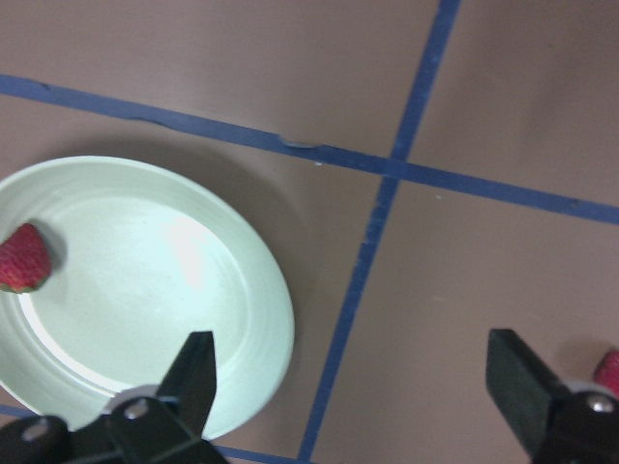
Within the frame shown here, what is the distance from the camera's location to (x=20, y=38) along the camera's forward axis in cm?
22.4

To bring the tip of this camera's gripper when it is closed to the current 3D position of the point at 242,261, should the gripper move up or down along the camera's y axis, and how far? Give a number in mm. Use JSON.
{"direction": "up", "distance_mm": 21}

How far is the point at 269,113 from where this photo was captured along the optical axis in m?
0.233

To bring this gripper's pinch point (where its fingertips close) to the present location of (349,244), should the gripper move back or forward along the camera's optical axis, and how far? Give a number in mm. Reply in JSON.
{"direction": "forward", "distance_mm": 102}

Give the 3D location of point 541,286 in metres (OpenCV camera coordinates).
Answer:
(0.132, 0.033, 0.268)

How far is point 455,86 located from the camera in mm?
224

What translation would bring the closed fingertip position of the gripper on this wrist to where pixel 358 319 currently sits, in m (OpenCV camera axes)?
(0.014, 0.017, 0.124)

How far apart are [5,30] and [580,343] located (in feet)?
1.204

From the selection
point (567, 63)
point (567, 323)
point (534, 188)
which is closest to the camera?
point (567, 63)

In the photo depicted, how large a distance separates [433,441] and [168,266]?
0.725 ft

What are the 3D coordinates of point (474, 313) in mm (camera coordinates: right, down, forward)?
(96, 51, 277)

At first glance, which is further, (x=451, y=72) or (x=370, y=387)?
(x=370, y=387)

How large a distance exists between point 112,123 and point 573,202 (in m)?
0.250

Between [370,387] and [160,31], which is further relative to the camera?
[370,387]

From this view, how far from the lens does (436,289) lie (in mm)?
272

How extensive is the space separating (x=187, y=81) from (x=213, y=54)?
0.019 m

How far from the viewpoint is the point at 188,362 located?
0.398 ft

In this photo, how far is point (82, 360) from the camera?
29.6cm

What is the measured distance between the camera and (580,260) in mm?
260

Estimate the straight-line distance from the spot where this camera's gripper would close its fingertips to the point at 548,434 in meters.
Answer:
0.079

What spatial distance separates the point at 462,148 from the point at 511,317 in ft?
0.371

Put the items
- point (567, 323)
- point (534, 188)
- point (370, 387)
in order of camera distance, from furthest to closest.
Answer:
1. point (370, 387)
2. point (567, 323)
3. point (534, 188)

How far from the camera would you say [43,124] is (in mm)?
241

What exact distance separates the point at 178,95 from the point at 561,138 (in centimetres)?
19.7

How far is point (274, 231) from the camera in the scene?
0.852ft

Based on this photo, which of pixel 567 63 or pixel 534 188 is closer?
pixel 567 63

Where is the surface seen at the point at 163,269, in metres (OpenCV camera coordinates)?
(-0.090, 0.023, 0.266)
